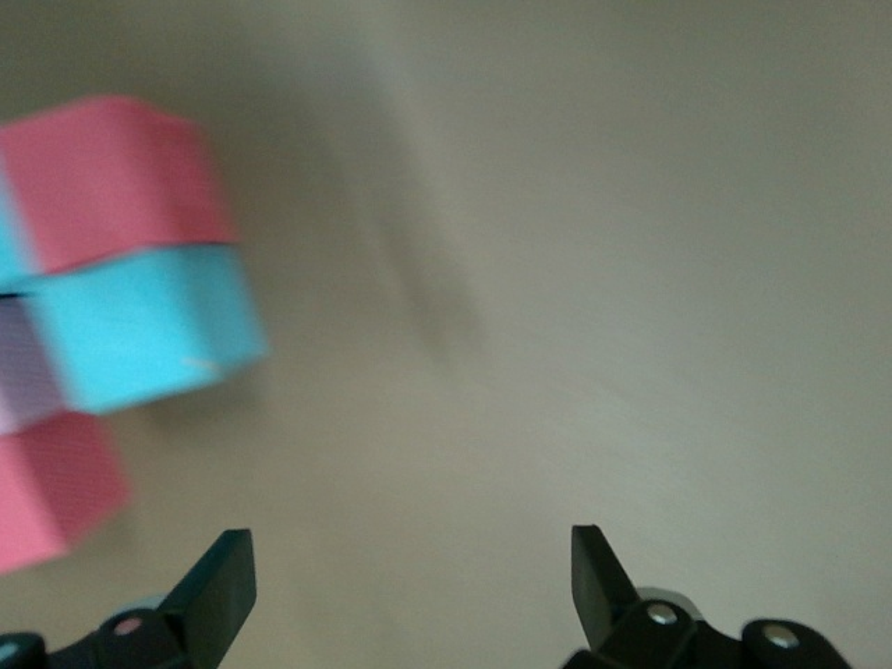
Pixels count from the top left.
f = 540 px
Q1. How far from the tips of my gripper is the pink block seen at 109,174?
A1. Around 18.0 cm, I'd say.

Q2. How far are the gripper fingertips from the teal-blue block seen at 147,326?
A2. The teal-blue block seen at 147,326 is 14.2 cm away.

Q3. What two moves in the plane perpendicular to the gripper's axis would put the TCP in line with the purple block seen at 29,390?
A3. That's 18.9 cm to the left and 2.3 cm up.

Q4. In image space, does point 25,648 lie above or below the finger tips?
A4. In the camera image, point 25,648 is below the finger tips.

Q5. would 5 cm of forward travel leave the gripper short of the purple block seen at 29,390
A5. yep

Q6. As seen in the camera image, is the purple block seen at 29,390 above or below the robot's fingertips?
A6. The purple block seen at 29,390 appears above the robot's fingertips in the camera image.

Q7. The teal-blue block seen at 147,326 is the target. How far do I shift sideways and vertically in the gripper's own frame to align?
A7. Aligning the claw with the teal-blue block seen at 147,326 in the gripper's frame takes 11.3 cm to the left and 5.7 cm up.

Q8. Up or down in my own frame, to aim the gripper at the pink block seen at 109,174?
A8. In the tool frame, the vertical direction toward the pink block seen at 109,174 is up.

